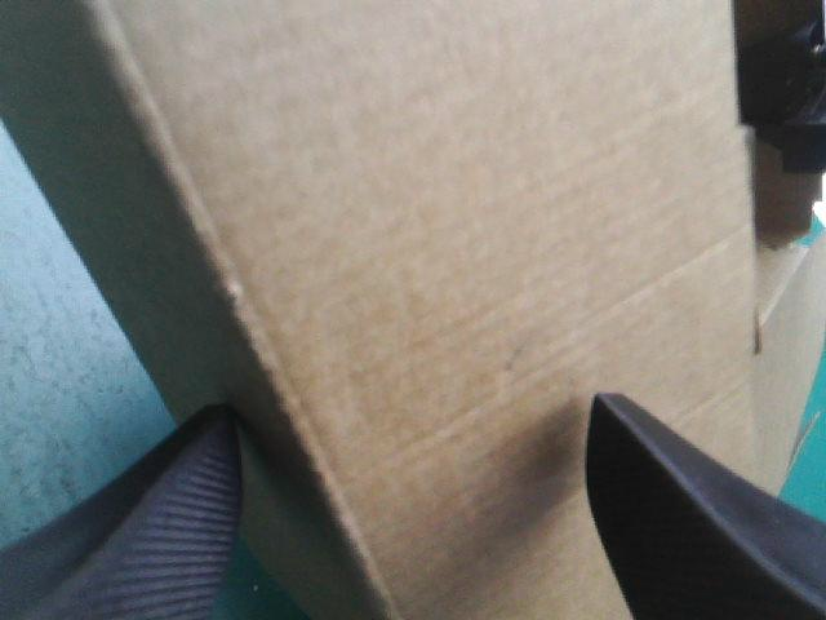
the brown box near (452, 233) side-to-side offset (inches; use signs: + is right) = +0.2
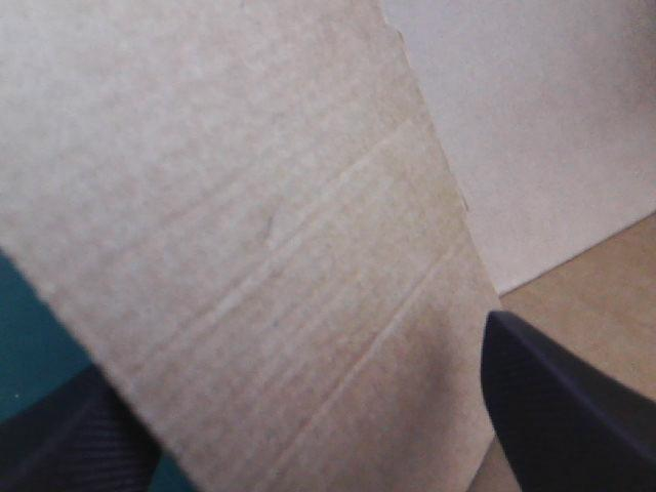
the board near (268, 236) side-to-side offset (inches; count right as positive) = -0.5
